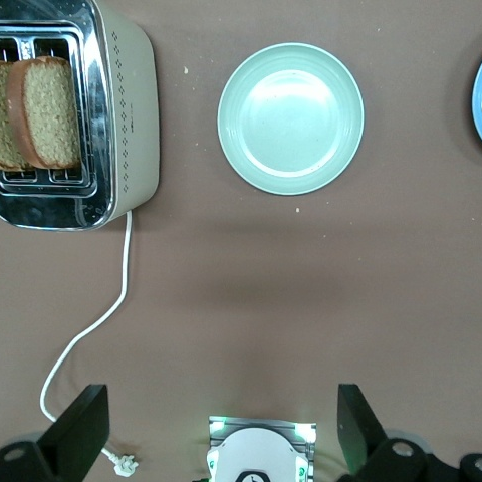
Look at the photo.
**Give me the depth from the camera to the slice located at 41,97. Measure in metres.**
Estimated at 0.368 m.

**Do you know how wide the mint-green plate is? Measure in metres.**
It's about 0.197 m across.

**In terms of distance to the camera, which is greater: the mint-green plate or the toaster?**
The mint-green plate is the more distant one.

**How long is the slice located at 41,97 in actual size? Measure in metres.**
Maybe 0.102 m.

